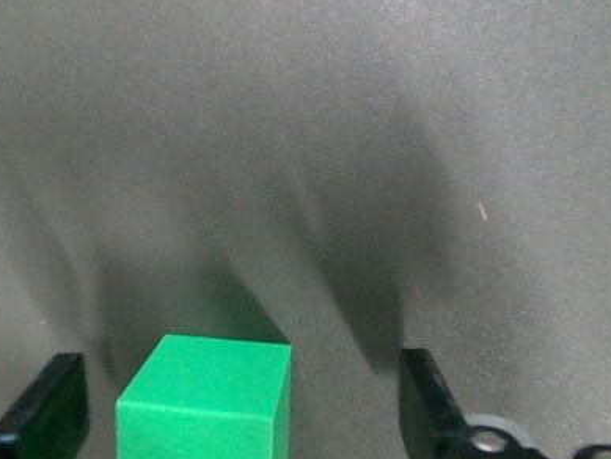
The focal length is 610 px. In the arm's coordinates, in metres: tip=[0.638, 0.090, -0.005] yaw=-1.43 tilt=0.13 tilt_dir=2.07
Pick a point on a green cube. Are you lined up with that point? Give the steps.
Green cube: pixel (203, 436)
Where the gripper would land: (244, 397)
Error right in the picture ≈ -0.003 m
Error up in the picture ≈ 0.009 m (as if seen from straight overhead; perspective puts the point's pixel below the landing spot)
Picture right, in the arm's axes = (cos(yaw), sin(yaw)) = (cos(-1.43), sin(-1.43)) = (0.140, -0.990)
Picture up, in the arm's axes = (-sin(yaw), cos(yaw)) = (0.990, 0.140)
Move = error right · picture right + error up · picture up = -0.003 · (0.140, -0.990) + 0.009 · (0.990, 0.140) = (0.008, 0.004) m
Target = tip + move = (0.638, 0.090) + (0.008, 0.004) = (0.646, 0.094) m
Length of the move = √(0.008² + 0.004²) = 0.009 m
Lined up (within 0.02 m)? 0.009 < 0.02, so yes
